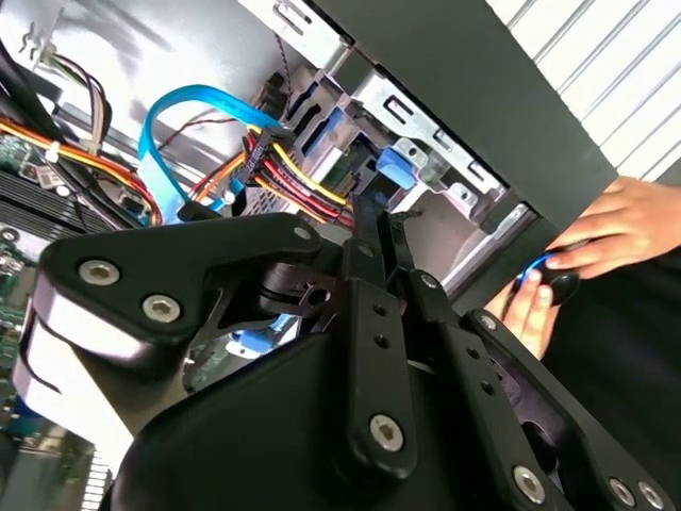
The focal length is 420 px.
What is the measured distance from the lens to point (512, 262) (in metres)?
0.20

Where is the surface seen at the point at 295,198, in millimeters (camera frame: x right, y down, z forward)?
(-17, -22, 168)

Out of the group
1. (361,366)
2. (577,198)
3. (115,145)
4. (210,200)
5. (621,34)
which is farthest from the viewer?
(621,34)

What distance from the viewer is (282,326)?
0.20 metres

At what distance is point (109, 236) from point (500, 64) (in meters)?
0.13

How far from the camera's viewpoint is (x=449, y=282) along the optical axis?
204 mm

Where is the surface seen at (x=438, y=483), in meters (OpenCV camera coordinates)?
(0.016, 0.037, 0.067)

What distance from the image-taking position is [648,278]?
50.2cm

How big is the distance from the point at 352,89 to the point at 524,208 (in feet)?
0.32

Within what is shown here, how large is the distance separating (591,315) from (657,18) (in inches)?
12.99

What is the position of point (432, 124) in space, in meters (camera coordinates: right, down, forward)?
(0.034, -0.047, 0.155)

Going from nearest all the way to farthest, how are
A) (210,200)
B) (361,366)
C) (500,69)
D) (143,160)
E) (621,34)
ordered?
(361,366) < (143,160) < (500,69) < (210,200) < (621,34)

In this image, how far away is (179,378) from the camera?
7.7cm

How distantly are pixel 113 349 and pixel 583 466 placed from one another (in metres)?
0.09

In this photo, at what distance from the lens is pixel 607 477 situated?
7.9 centimetres

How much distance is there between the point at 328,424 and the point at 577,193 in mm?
167

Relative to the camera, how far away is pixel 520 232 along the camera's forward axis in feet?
0.63

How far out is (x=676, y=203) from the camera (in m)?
0.42

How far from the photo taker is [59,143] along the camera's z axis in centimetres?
18.8

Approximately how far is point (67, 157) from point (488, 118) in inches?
7.23

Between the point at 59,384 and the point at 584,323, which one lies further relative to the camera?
the point at 584,323

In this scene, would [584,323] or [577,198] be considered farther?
[584,323]

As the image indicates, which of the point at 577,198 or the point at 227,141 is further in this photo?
the point at 227,141
